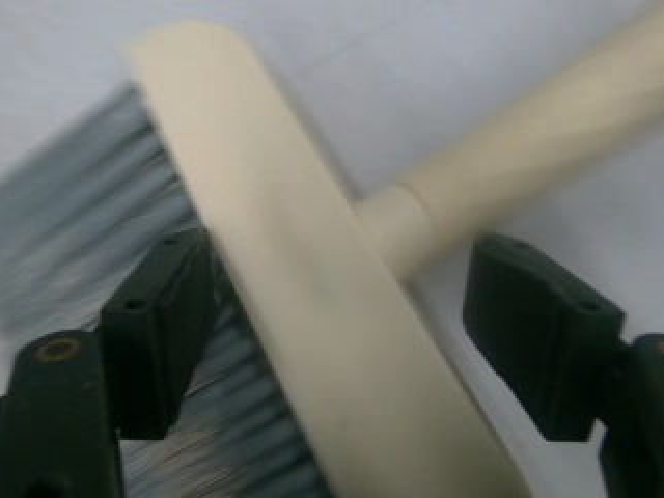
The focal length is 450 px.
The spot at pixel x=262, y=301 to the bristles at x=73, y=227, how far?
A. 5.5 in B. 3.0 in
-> B
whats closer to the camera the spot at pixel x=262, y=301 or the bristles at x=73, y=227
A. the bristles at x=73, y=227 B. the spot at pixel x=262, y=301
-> B
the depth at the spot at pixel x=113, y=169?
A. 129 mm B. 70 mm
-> A
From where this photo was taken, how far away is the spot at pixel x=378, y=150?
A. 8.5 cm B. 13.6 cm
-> B
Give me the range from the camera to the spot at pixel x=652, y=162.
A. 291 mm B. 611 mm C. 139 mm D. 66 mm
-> C
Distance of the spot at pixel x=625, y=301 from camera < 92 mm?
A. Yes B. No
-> B
